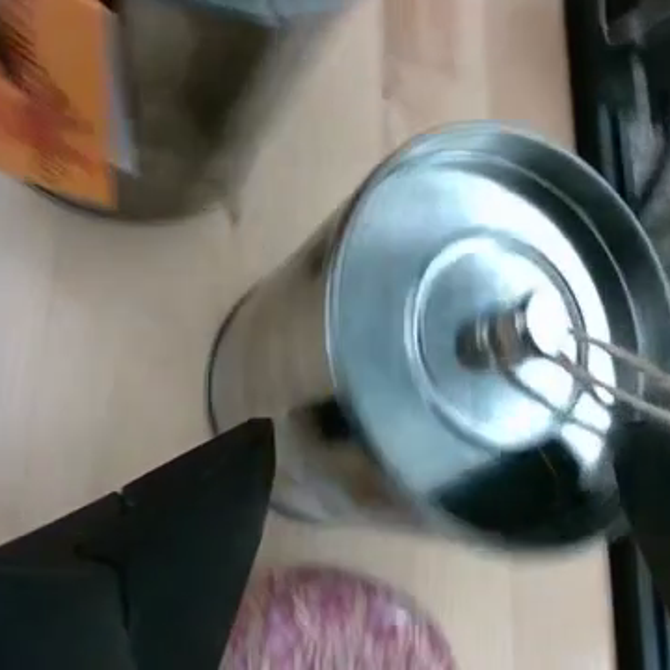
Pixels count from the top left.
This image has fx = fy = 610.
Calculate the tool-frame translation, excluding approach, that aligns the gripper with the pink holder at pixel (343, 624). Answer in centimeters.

left: 2.0 centimetres, then down: 5.2 centimetres

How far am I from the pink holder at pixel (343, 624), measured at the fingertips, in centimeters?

5.7 centimetres

